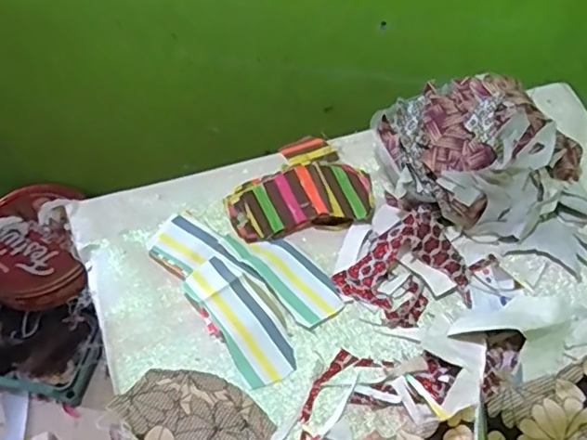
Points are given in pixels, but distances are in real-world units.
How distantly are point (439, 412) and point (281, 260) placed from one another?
0.208m

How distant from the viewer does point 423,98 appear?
0.648 meters

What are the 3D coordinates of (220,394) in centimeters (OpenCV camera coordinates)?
(-6.4, 15.4, 53.7)

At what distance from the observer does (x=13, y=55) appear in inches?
42.08

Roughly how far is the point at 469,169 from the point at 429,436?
255 mm

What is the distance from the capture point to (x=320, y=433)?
517 millimetres

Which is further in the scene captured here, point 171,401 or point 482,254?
point 482,254

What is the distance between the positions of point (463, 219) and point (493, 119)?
10.5cm

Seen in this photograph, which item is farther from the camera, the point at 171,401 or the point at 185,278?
the point at 185,278

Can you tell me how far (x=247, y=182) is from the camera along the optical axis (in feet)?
2.122

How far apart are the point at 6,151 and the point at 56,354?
16.95 inches

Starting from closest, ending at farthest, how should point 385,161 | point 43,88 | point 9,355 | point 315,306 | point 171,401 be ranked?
point 171,401
point 315,306
point 385,161
point 43,88
point 9,355

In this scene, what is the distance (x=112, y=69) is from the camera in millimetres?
1085

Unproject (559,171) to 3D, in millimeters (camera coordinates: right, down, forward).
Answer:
(278, -51, 638)

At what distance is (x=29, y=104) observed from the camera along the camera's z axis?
3.829ft

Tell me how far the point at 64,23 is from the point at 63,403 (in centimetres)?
75.2

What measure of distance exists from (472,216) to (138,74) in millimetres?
695

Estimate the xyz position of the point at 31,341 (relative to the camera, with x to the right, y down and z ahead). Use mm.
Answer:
(-550, 254, 1281)

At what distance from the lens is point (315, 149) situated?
685 millimetres

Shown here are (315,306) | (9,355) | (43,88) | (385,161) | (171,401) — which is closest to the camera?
(171,401)

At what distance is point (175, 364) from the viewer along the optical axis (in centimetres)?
55.8

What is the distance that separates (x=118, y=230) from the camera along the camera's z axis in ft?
2.065

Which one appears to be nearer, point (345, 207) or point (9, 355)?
point (345, 207)
